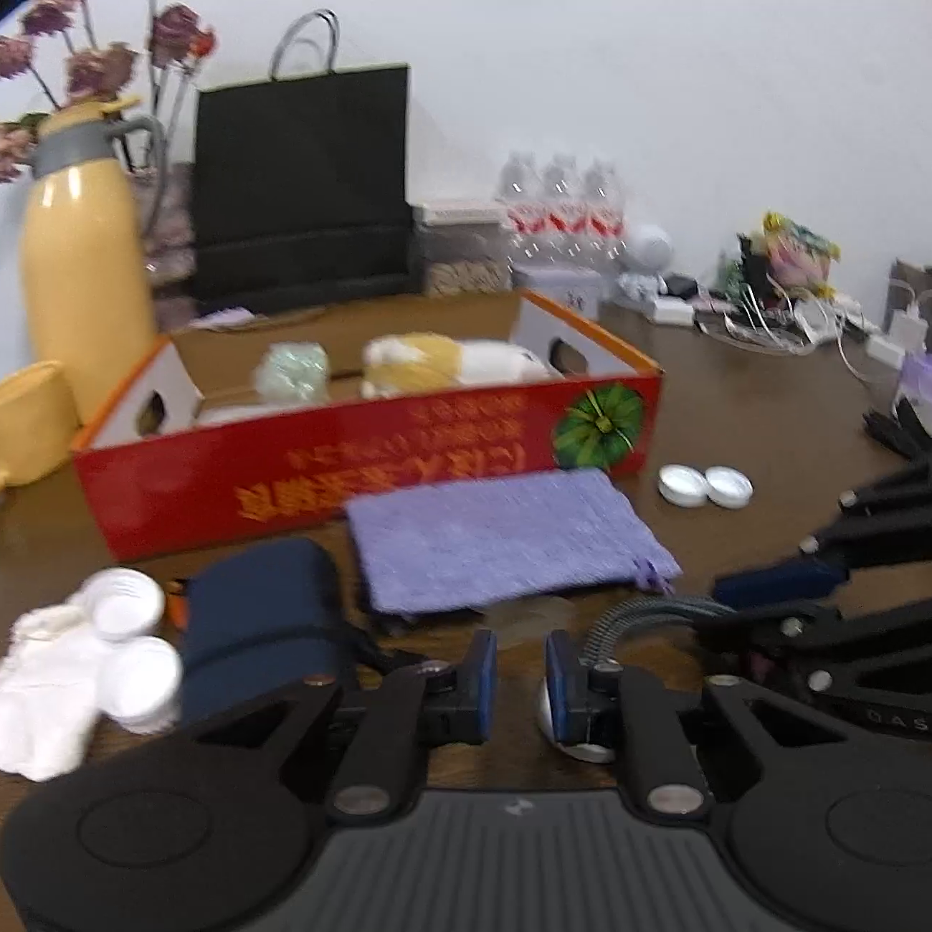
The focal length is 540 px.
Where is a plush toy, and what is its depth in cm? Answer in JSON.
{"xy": [410, 363], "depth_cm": 32.3}
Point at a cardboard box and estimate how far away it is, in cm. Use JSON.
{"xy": [167, 483], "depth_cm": 22.1}
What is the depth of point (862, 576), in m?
0.263
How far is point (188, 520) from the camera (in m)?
0.237
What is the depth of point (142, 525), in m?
0.227
